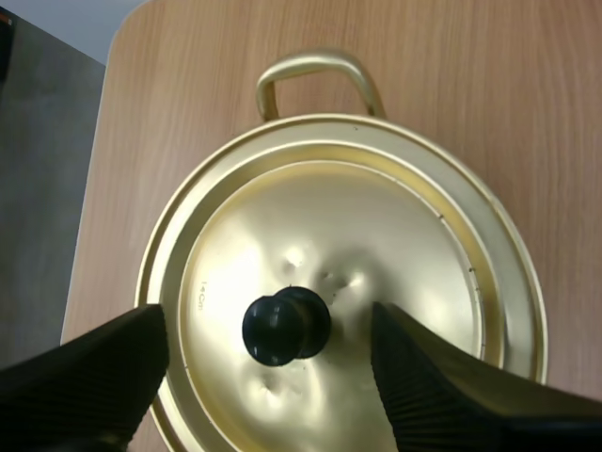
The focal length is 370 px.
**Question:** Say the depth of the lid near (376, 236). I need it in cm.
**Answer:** 14.7 cm

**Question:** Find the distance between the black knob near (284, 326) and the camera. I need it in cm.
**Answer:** 12.0 cm

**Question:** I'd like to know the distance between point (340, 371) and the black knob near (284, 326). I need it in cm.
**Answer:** 3.6 cm

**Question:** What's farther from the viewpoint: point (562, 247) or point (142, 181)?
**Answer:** Point (142, 181)

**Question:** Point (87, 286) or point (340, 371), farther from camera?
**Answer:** Point (87, 286)

